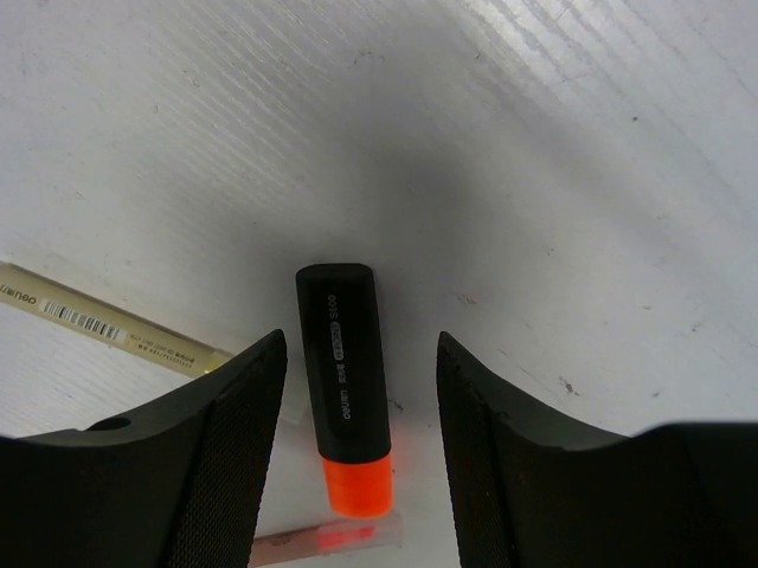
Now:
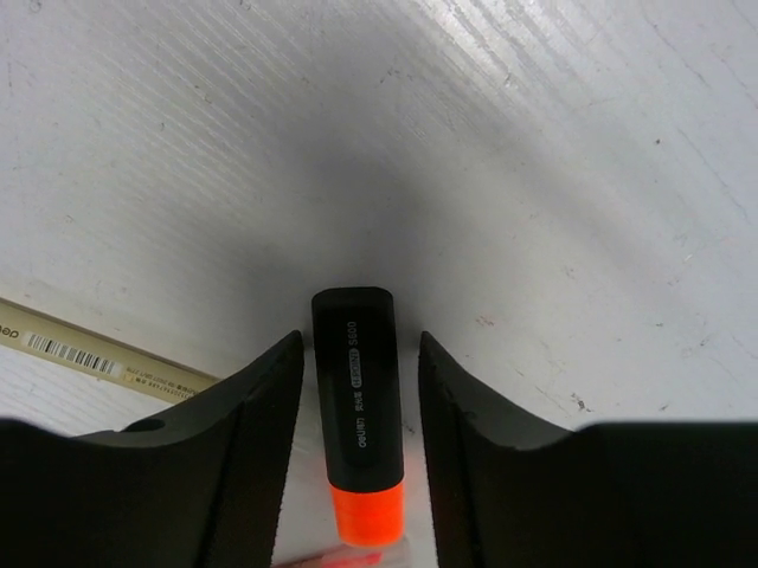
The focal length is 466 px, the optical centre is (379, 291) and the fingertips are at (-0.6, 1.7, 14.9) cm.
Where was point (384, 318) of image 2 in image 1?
[366, 294]
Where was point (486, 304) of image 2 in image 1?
[469, 282]
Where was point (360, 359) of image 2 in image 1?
[341, 332]
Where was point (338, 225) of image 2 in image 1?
[320, 202]
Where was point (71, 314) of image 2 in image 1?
[82, 284]
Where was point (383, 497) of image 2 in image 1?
[371, 469]
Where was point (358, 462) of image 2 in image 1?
[344, 433]
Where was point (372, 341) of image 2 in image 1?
[354, 317]
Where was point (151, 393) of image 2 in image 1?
[151, 359]
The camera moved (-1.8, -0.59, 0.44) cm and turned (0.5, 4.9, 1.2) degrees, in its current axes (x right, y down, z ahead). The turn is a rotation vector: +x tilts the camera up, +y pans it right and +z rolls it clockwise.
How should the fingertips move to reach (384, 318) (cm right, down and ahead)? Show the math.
Same point in image 1: (366, 294)
Lens distortion: small
Without the rotation = (366, 294) rotated by (-0.5, -4.9, -1.2) degrees = (326, 299)
Disparity in x = 326 − 384 = -58 px
Pixels from centre = 326 − 379 = -53 px
Depth = (focal length × move right − pixels from centre × move ahead) ÷ disparity = (466 × (-1.8) − (-53) × 0.44) ÷ (-58) = (-838.8 − (-23.32)) ÷ (-58) = -815.48 ÷ (-58) = 14.1 cm
Right of the camera = (x − centre x) × depth ÷ focal length = (384 − 379) × 14.1 ÷ 466 = 0.2 cm
Down from the camera = (y − centre y) × depth ÷ focal length = (318 − 291) × 14.1 ÷ 466 = 0.8 cm
Offset = (right, down, depth) − fingertips = (0.2, 0.8, 14.1) − (-0.6, 1.7, 14.9) = (0.8, -0.9, -0.8) cm
Would the fingertips close on that exact spot? maybe
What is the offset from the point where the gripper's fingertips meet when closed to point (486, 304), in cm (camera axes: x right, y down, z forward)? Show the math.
Same point in image 1: (469, 282)
Lens distortion: small
Without the rotation = (469, 282) rotated by (-0.5, -4.9, -1.2) degrees = (428, 285)
Disparity in x = 428 − 486 = -58 px
Pixels from centre = 428 − 379 = 49 px
Depth = (focal length × move right − pixels from centre × move ahead) ÷ disparity = (466 × (-1.8) − 49 × 0.44) ÷ (-58) = (-838.8 − 21.56) ÷ (-58) = -860.36 ÷ (-58) = 14.8 cm
Right of the camera = (x − centre x) × depth ÷ focal length = (486 − 379) × 14.8 ÷ 466 = 3.4 cm
Down from the camera = (y − centre y) × depth ÷ focal length = (304 − 291) × 14.8 ÷ 466 = 0.4 cm
Offset = (right, down, depth) − fingertips = (3.4, 0.4, 14.8) − (-0.6, 1.7, 14.9) = (4.0, -1.3, -0.1) cm
Would the fingertips close on that exact spot? maybe
